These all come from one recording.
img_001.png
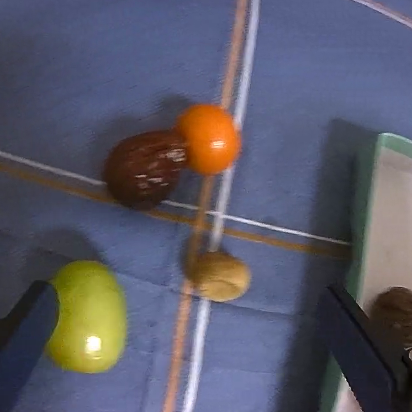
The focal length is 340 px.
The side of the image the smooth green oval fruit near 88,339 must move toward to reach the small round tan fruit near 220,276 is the right.
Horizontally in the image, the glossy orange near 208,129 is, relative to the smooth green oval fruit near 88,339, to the right.
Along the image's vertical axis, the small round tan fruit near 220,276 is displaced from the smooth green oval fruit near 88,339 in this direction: up.
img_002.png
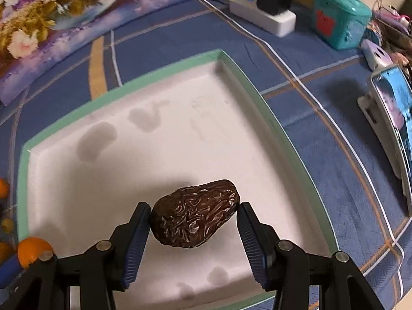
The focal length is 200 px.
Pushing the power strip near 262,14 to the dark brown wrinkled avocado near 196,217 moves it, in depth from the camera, closer
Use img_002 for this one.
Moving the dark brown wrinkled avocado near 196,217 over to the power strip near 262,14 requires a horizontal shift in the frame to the right.
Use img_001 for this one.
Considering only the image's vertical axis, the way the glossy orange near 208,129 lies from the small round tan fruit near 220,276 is up.
